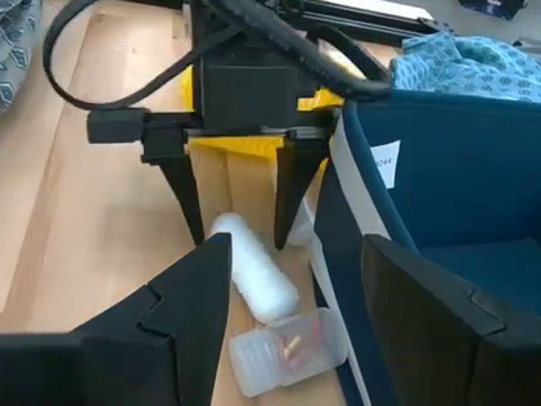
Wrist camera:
up or down in the picture so the gripper points at the roll
a) down
b) up
=> a
How much left-right adjustment before the fingers are lined up with the roll?
=> 1.8cm left
How far is the roll beyond where the jaws currently end, along the gripper axis?
a) 59.3cm
b) 129.9cm
c) 27.1cm
d) 12.4cm
=> d
